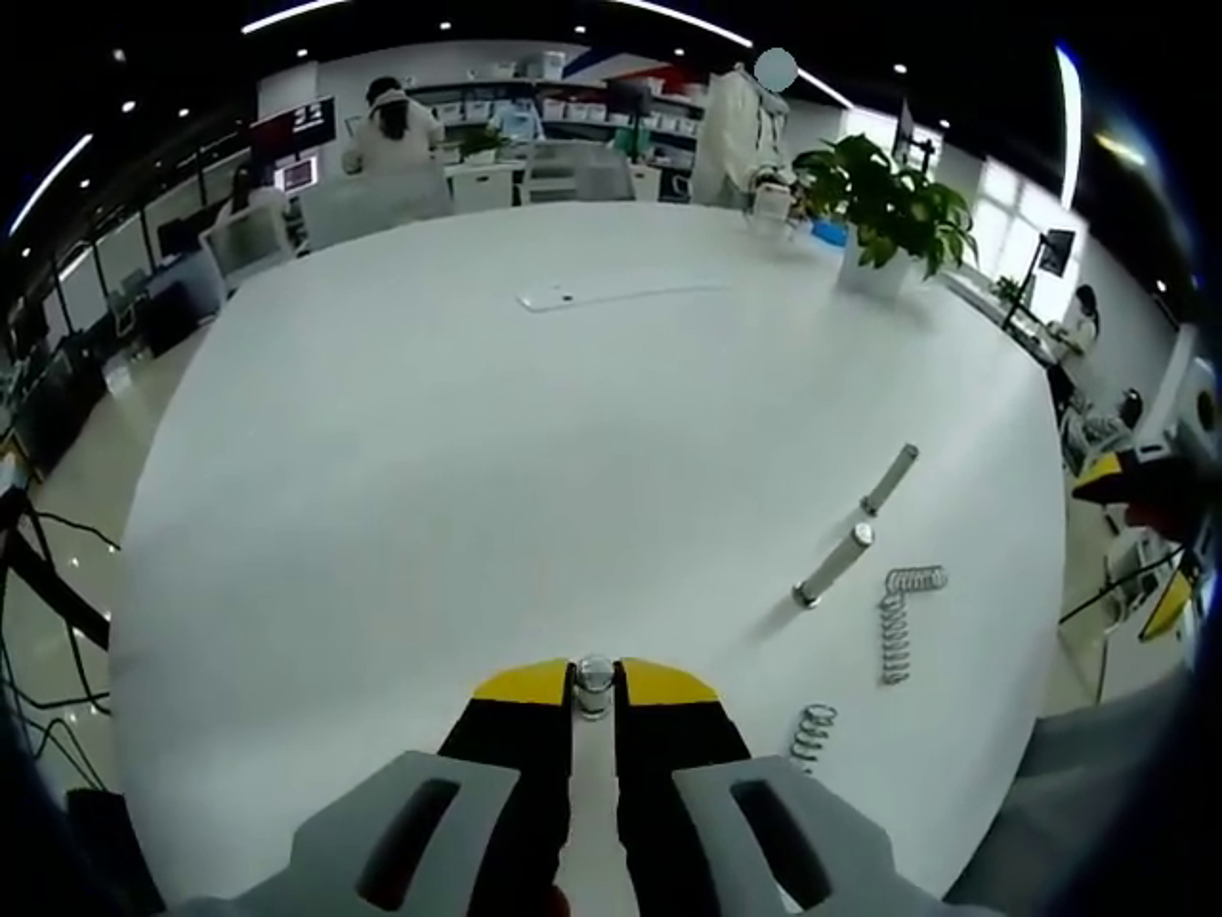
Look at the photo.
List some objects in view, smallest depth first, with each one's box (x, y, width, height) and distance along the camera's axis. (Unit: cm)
1. metal spring: [790, 703, 48, 71]; 14.4 cm
2. metal spring: [878, 592, 33, 94]; 17.0 cm
3. metal spring: [884, 565, 65, 31]; 19.2 cm
4. office chair: [298, 162, 156, 90]; 71.9 cm
5. blue object: [811, 220, 37, 28]; 100.5 cm
6. office chair: [521, 141, 115, 63]; 213.6 cm
7. green potted plant: [460, 126, 48, 38]; 239.3 cm

